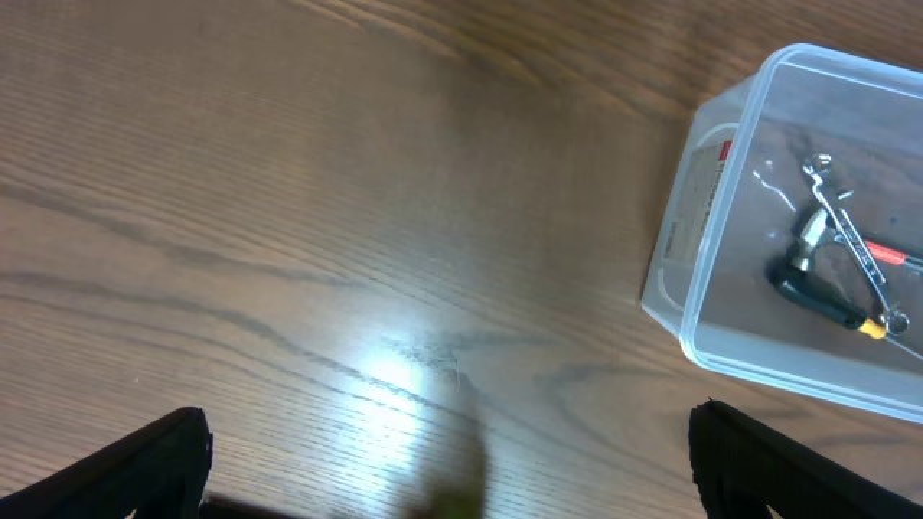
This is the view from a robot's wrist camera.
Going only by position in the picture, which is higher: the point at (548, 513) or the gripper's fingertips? the gripper's fingertips
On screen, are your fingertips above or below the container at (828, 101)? below
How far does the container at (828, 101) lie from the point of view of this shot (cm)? 30.0
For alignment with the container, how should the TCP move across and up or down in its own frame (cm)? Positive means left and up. (-23.6, 3.3)
